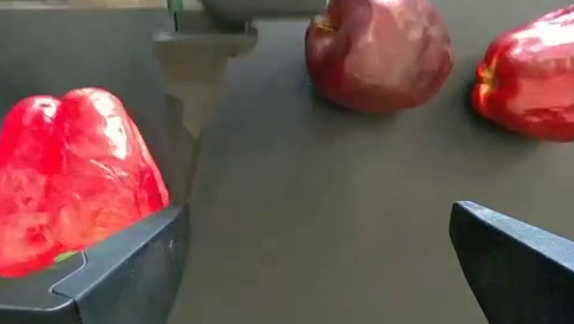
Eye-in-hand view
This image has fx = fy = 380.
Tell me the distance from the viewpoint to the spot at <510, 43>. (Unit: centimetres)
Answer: 20.5
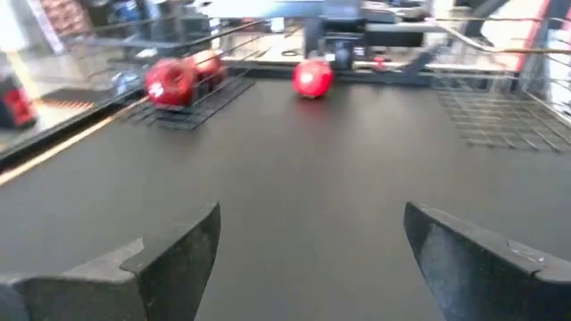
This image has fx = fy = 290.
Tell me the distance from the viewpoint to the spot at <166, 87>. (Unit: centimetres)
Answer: 46.2
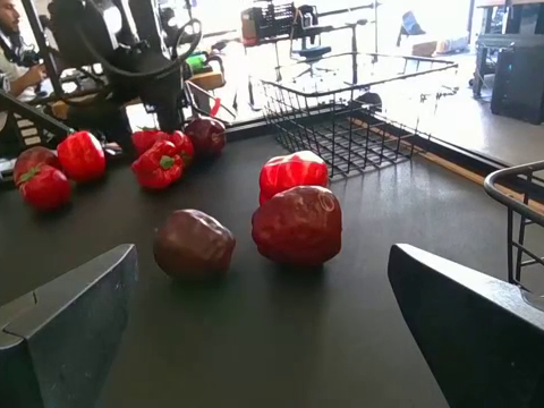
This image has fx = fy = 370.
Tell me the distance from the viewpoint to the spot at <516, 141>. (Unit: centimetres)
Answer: 301.1
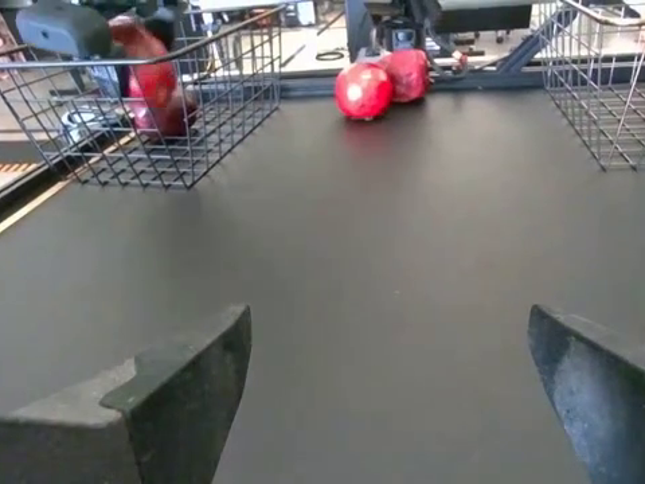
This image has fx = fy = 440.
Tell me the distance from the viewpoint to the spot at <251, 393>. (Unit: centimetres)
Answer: 22.8
